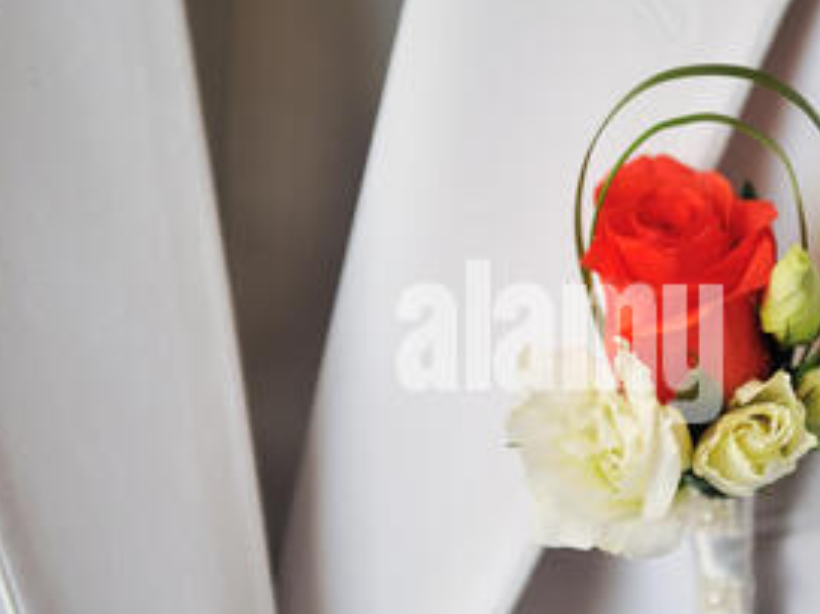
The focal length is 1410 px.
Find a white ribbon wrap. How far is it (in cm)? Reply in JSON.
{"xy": [724, 594], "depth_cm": 32.9}
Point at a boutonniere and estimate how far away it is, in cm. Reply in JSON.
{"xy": [697, 367], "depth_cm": 27.8}
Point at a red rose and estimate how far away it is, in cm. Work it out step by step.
Pixel: (673, 267)
Edges: (649, 158), (724, 397)
Size in pixels = √((724 − 649)² + (397 − 158)²) = 250 px
Real size ≈ 4.8 cm
Distance from the camera = focal length × real size ÷ size in pixels = 1410 × 4.8 ÷ 250 = 27.1 cm
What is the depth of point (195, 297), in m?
0.31
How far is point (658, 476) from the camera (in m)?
0.27
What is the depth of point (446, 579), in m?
0.34
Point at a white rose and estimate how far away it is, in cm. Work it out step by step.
Pixel: (603, 461)
Edges: (582, 388), (633, 555)
Size in pixels = √((633 − 582)² + (555 − 388)²) = 175 px
Real size ≈ 3.4 cm
Distance from the camera = focal length × real size ÷ size in pixels = 1410 × 3.4 ÷ 175 = 27.4 cm
